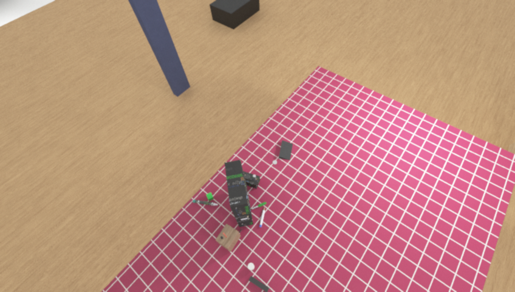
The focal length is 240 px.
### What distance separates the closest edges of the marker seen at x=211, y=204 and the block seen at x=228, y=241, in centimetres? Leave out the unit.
10.7

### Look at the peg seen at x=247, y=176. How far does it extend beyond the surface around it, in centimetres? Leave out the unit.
1.6

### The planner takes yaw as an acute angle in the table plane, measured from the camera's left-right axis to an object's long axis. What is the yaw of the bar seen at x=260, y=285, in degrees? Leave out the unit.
30

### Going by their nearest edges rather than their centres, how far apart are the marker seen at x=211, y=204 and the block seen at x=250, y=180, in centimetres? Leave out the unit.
12.9

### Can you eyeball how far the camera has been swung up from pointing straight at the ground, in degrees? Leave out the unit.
32

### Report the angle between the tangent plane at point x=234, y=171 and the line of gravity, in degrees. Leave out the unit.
90

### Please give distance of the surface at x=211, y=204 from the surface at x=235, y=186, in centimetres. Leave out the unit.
28.1

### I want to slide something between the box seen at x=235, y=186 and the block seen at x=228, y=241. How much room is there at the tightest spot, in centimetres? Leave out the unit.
2.5

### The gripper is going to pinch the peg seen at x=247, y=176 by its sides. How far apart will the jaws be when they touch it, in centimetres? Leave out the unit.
2.3

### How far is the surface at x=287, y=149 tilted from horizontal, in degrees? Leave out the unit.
18

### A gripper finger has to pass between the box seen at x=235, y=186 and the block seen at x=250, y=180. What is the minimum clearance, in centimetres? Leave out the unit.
0.8

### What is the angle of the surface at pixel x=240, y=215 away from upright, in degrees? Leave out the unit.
0

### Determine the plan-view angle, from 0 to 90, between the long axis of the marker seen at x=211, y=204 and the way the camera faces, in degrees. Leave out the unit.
76

